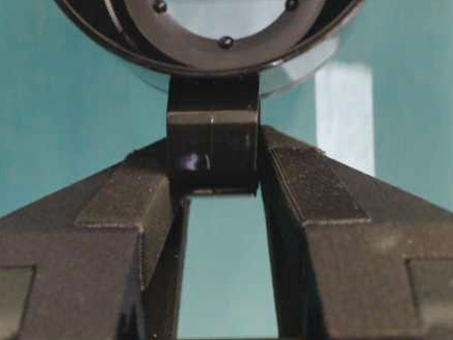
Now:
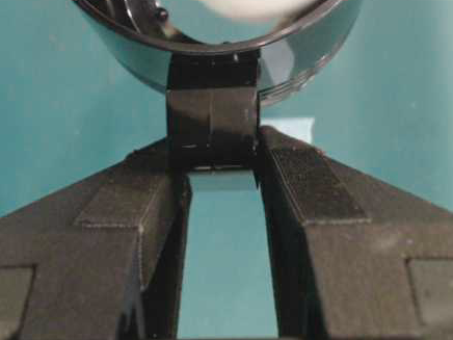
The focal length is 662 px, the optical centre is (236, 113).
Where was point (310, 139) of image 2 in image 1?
hidden
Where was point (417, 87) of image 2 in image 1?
out of view
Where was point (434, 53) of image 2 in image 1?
out of view
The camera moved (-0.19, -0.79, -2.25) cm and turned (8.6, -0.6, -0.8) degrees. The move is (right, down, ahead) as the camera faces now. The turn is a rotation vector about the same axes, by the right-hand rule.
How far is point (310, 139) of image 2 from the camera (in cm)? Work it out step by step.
Same point in image 1: hidden, so can't triangulate
Depth ≈ 24.0 cm
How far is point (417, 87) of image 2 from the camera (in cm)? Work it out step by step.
Same point in image 1: out of view, so can't triangulate
Depth ≈ 24.0 cm
